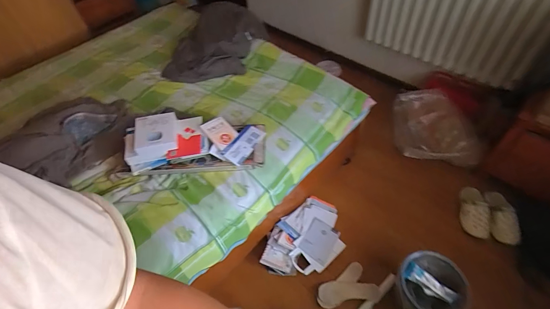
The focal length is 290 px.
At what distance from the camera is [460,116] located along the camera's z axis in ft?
5.318

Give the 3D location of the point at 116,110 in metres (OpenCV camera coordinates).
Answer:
(-0.766, -0.214, 1.404)

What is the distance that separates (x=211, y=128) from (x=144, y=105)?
50.7 cm

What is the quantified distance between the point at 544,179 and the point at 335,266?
101.1 cm

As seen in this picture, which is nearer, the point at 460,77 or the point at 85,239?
the point at 85,239

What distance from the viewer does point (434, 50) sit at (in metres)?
1.721

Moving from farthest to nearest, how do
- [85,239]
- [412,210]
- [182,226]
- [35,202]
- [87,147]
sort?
[412,210] → [87,147] → [182,226] → [85,239] → [35,202]

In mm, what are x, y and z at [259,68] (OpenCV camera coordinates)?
(-89, -501, 1688)

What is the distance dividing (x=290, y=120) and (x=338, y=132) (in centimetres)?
24.0

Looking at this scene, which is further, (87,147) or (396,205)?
(396,205)

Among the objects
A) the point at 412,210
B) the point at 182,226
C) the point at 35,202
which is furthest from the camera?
the point at 412,210

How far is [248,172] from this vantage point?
125.5 cm

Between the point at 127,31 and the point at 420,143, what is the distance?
2.032m

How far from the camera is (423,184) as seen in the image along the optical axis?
1.622 meters

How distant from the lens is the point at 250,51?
1.684m

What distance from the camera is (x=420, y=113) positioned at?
174.5 cm

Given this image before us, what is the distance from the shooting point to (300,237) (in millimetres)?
1436

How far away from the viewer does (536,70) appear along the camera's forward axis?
1384 mm

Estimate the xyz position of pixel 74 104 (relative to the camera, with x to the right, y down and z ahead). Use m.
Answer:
(-0.978, -0.244, 1.416)

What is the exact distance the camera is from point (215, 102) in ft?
5.007

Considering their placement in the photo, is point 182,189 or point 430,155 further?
point 430,155

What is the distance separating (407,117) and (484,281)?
93.1cm

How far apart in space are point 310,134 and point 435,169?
0.778 meters
